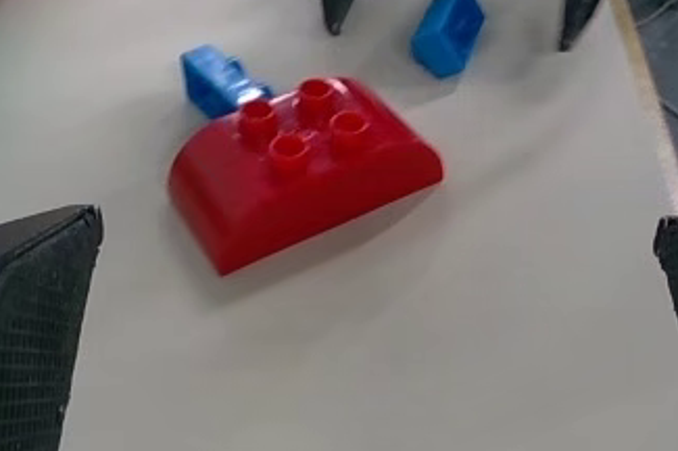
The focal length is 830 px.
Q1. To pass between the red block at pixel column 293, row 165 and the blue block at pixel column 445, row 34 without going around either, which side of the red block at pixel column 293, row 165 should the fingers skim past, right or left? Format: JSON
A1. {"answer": "right"}

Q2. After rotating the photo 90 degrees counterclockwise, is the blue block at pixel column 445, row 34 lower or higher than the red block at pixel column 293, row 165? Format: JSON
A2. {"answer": "higher"}

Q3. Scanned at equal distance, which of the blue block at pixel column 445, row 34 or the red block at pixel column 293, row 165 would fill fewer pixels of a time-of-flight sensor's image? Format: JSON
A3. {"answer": "the blue block"}

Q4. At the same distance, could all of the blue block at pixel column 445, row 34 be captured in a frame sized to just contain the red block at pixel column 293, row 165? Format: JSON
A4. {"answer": "yes"}

